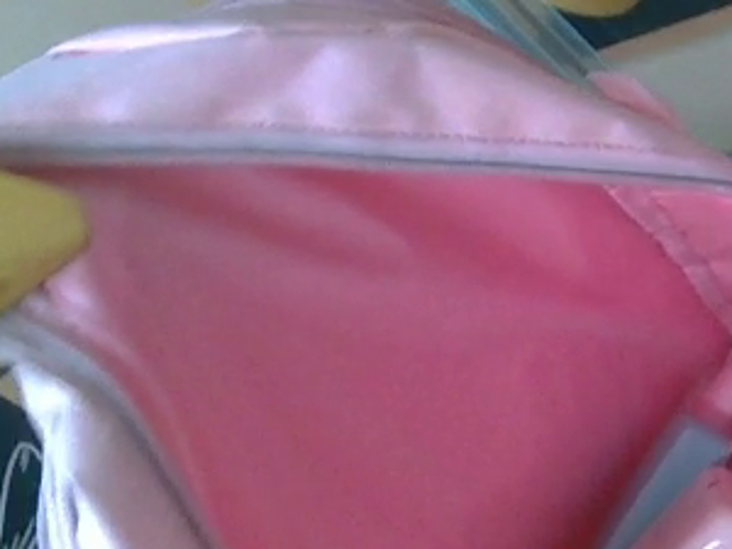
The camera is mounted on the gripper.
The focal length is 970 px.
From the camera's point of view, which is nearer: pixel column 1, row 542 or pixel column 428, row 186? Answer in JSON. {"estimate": "pixel column 428, row 186"}
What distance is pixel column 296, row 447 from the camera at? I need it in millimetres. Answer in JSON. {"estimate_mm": 325}
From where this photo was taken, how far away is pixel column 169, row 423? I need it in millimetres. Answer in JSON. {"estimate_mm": 259}
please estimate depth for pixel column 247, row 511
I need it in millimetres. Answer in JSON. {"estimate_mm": 314}
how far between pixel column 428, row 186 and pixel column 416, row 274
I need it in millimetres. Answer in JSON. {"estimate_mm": 31}
